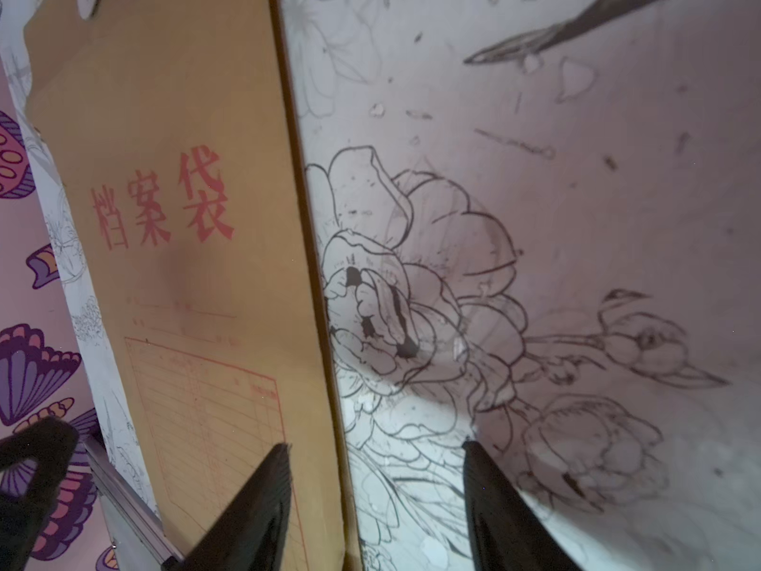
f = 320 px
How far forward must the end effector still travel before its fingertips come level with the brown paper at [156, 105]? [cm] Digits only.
10.5

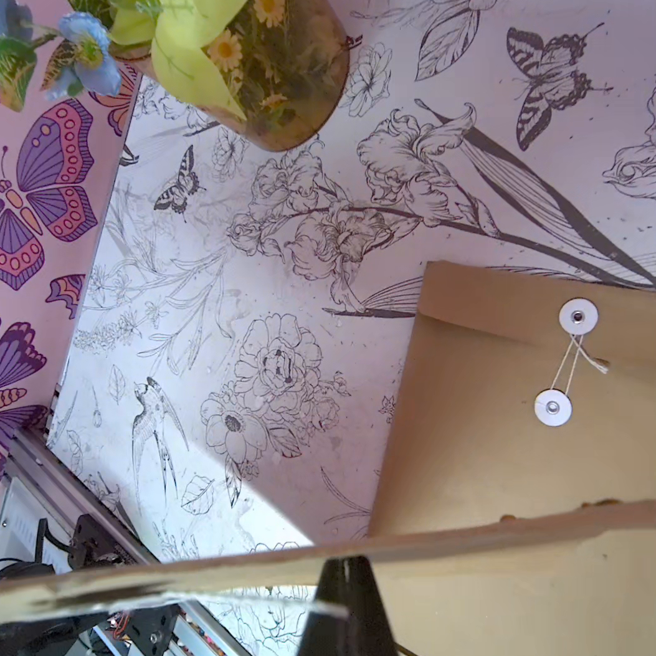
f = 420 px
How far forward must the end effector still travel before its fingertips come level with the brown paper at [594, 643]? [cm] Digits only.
11.1

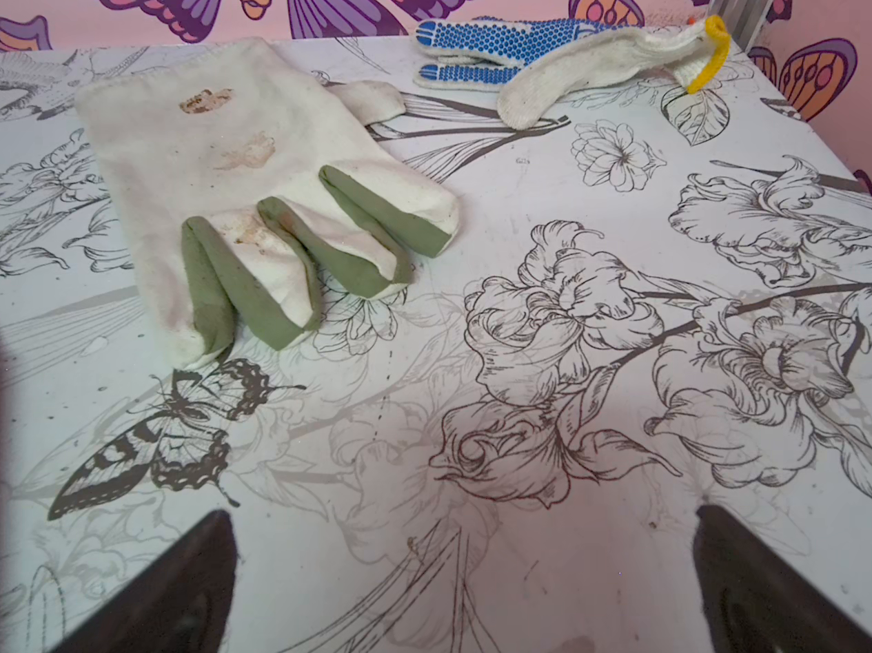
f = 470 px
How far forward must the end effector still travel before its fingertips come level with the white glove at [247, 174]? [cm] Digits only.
19.6

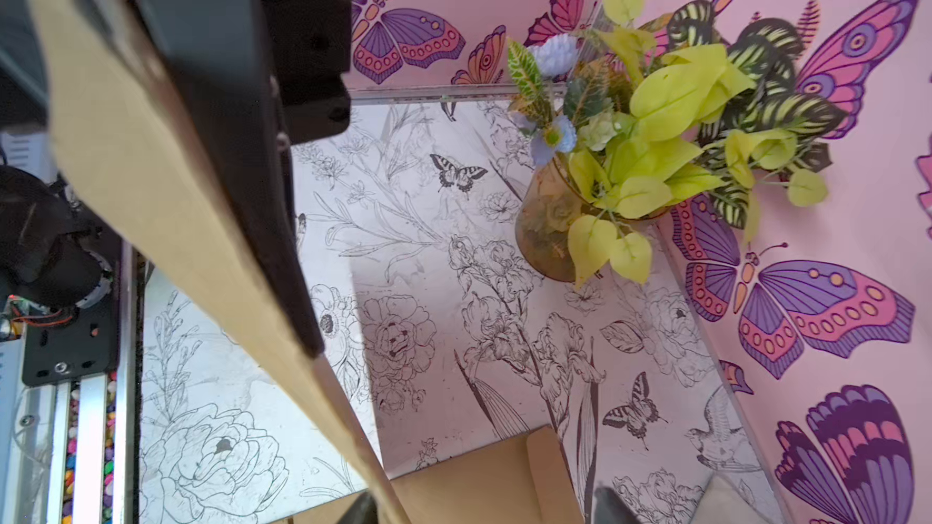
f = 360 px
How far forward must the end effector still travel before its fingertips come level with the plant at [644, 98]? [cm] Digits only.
28.8

